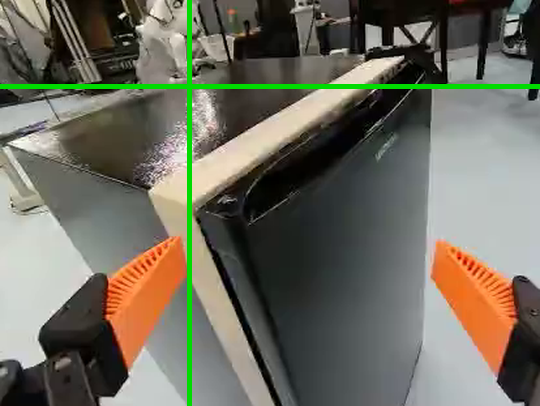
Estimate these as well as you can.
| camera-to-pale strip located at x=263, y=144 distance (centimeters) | 27.2 |
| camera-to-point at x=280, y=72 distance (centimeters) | 52.9 |
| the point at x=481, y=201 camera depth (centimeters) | 133.5 |
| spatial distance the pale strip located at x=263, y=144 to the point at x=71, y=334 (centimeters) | 19.2 |
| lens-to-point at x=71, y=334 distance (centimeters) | 11.7 |
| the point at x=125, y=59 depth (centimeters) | 552.0 |
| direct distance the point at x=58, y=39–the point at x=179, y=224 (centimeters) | 637.2 |
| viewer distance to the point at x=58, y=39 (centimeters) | 509.8 |
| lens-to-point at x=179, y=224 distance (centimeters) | 24.3 |
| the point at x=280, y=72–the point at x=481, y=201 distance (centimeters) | 127.8 |
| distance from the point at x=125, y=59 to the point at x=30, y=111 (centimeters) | 171.4 |
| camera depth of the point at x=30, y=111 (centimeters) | 548.0 |
